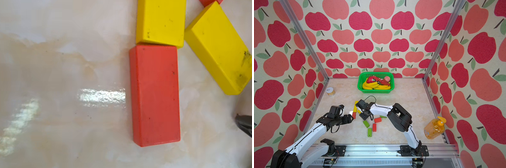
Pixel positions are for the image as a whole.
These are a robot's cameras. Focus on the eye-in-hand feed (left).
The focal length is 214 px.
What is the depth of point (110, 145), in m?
0.140
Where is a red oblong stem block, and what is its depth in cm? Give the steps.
Location: (155, 95)
Opposite edges: (131, 96), (178, 94)
Span in the image = sqrt((178 - 131)**2 + (96 - 94)**2) = 47 px
Real span ~ 3.1 cm
Distance = focal length * real span / span in the image = 214 * 3.1 / 47 = 14.1 cm
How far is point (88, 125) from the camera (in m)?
0.134
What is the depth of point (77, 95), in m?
0.131
